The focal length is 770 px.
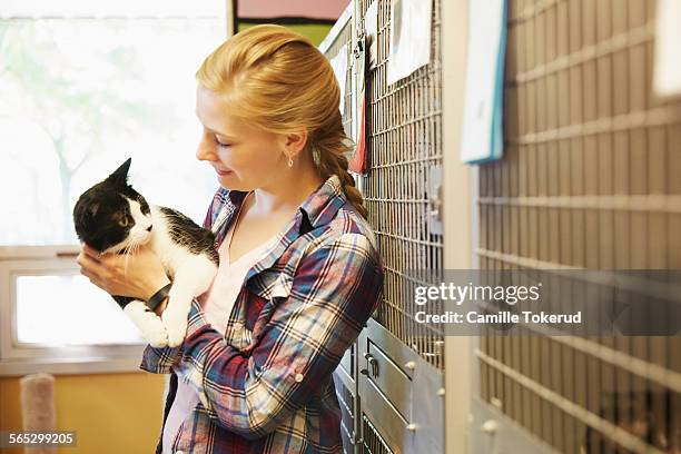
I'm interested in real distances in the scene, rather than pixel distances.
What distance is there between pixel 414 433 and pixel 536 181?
0.56 m

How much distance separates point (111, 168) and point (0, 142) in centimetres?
45

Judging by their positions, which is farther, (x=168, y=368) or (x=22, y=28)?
(x=22, y=28)

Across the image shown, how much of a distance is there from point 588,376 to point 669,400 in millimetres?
106

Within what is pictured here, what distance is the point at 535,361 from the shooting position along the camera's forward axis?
0.71 metres

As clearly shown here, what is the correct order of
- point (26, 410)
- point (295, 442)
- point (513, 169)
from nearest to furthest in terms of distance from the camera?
1. point (513, 169)
2. point (295, 442)
3. point (26, 410)

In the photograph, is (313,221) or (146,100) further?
(146,100)

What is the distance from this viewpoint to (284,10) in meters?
3.12

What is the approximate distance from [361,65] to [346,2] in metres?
1.71

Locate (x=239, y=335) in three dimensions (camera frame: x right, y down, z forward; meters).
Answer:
(-0.17, 0.18, 1.29)

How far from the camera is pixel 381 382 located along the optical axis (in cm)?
138

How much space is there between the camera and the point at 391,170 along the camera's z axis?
1.30m

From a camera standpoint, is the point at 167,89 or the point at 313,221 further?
the point at 167,89

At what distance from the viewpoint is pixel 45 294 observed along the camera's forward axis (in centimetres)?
310

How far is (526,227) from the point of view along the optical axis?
716 mm

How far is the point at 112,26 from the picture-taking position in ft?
10.2

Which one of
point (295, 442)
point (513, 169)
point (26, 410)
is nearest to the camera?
point (513, 169)

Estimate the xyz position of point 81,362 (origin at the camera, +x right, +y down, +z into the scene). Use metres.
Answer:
(-1.02, 0.53, 3.02)

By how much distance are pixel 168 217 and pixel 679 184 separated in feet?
4.13

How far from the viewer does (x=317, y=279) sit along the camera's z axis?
1.18 metres

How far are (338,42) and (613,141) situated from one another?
1.43 m

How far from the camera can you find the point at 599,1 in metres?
0.58

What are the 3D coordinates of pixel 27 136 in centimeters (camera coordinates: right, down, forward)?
(-126, -36, 308)
